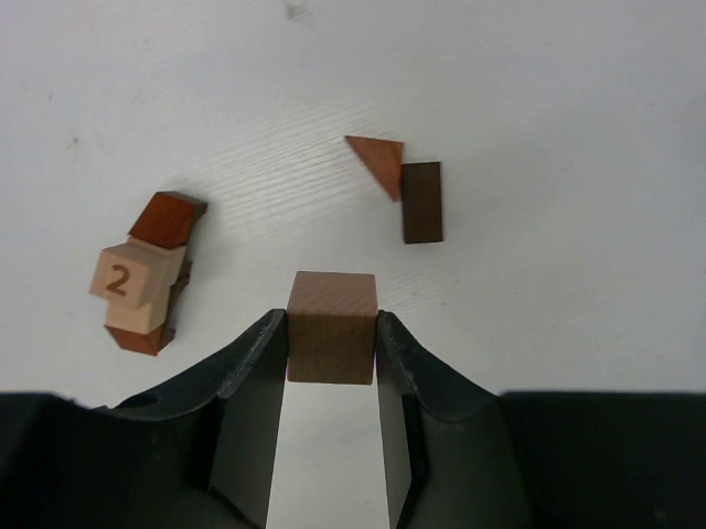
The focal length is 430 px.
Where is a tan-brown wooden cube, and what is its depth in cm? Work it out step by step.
Pixel: (332, 343)
Edge pixels: (329, 382), (334, 272)
Size in pixels = sqrt((334 - 329)**2 + (382 - 272)**2) = 110 px
True size ~ 3.9 cm
Depth = focal length * true size / size in pixels = 430 * 3.9 / 110 = 15.2 cm
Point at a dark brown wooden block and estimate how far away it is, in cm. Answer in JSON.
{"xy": [421, 201], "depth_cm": 31.9}
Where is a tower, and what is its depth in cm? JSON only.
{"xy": [145, 289], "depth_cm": 25.8}
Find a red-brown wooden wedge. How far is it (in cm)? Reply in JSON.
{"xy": [377, 164], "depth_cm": 30.0}
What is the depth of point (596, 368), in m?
0.358
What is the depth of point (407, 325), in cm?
35.2
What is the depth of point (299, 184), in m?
0.331
